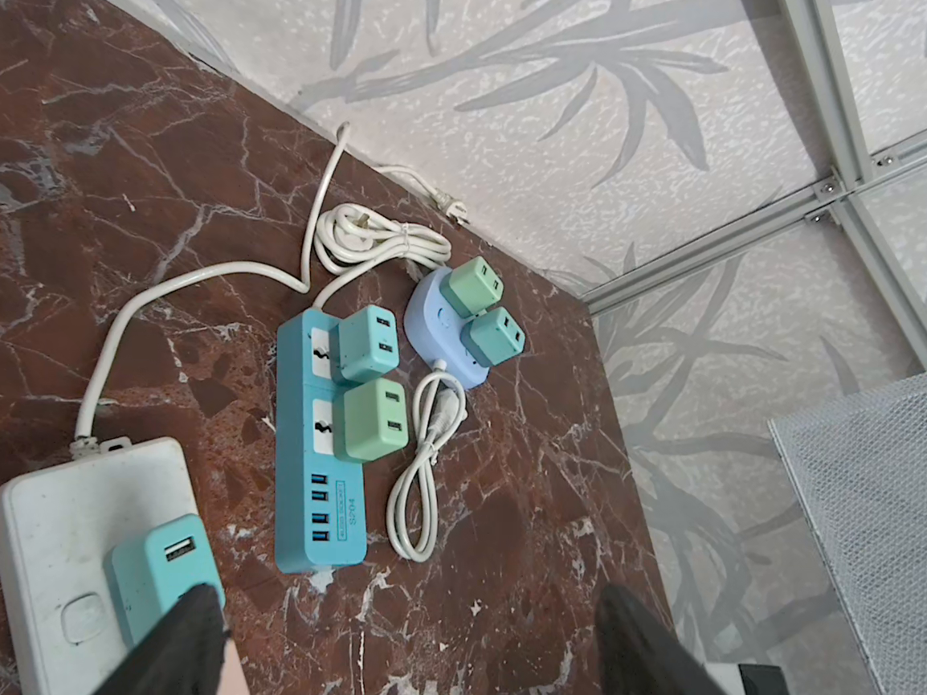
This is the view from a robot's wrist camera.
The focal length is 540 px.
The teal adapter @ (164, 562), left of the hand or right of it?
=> left
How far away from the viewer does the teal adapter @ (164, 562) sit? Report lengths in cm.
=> 21.5
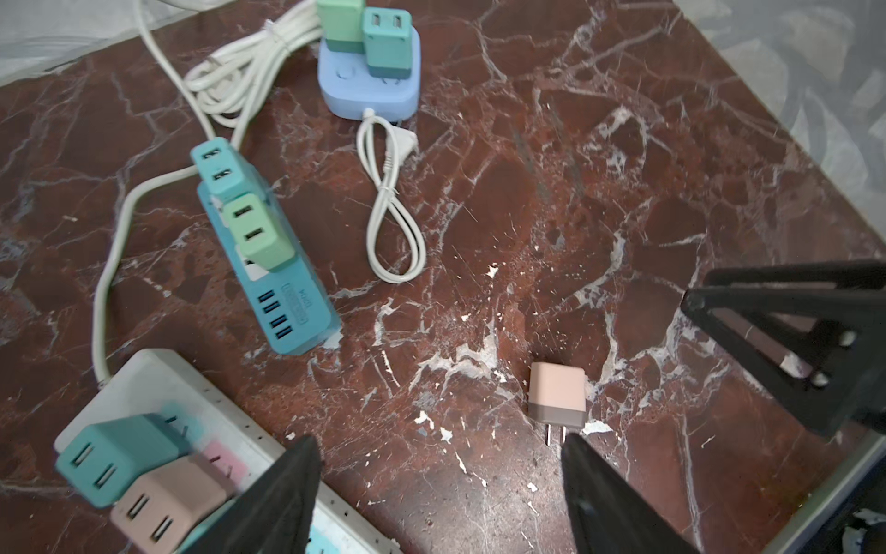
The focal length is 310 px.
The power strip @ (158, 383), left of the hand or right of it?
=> left
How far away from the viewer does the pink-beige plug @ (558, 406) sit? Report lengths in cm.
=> 25.2
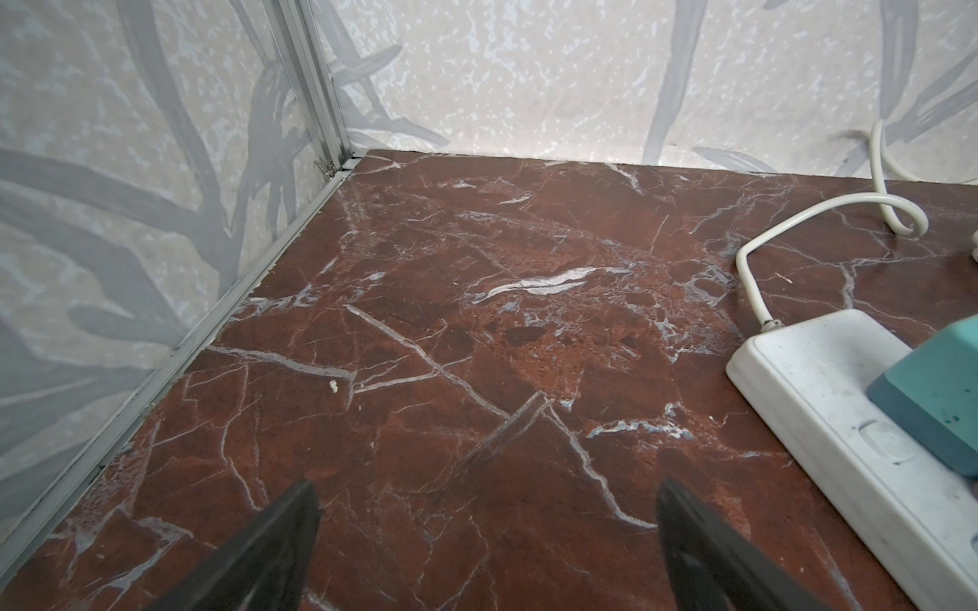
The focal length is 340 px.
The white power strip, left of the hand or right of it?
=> right
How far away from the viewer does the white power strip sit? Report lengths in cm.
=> 17.5
